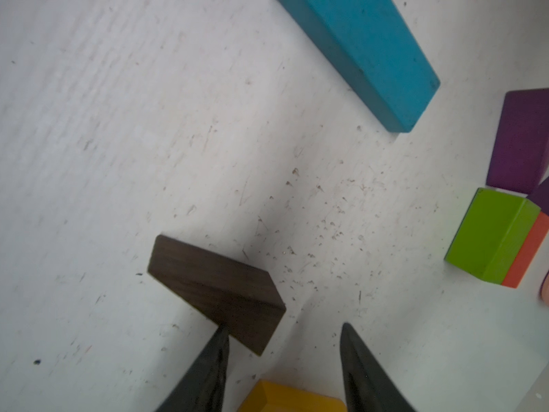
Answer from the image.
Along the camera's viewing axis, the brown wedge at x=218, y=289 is 9.1 centimetres out.
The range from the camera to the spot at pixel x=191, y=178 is 10.4 centimetres.
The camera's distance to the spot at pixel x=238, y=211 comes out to 11.5 centimetres.
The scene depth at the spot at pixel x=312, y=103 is 11.2 centimetres.
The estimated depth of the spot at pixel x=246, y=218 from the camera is 11.8 centimetres.
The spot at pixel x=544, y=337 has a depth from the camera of 33.1 centimetres.
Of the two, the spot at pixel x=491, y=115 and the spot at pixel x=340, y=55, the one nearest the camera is the spot at pixel x=340, y=55.
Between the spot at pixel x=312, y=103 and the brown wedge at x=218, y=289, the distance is 8.9 centimetres.
